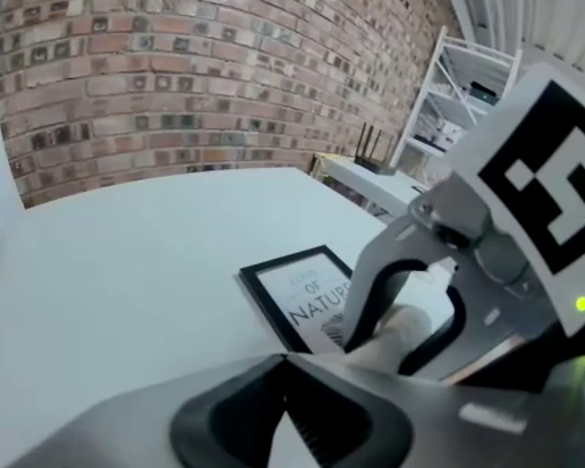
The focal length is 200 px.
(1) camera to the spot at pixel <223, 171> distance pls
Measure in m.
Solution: 0.507 m.
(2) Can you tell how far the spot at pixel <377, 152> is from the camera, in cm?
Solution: 142.9 cm.
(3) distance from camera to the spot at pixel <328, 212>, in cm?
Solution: 46.7 cm.
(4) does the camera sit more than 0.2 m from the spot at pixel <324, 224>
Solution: Yes.
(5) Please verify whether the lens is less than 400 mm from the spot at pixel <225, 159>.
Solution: No.
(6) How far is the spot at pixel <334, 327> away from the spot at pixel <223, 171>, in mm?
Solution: 465 mm.
